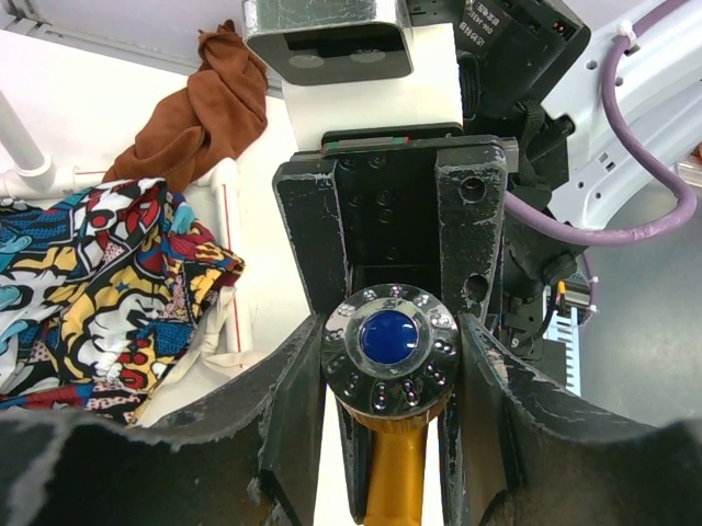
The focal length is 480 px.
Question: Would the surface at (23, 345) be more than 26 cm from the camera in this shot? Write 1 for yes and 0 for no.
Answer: 1

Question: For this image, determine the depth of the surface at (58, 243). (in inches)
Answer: 18.7

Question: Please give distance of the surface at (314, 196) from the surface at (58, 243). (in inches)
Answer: 16.4

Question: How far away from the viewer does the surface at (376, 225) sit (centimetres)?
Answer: 17.1

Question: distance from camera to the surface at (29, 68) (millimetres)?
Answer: 667

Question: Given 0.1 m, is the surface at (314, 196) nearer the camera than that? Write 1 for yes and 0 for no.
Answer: 0

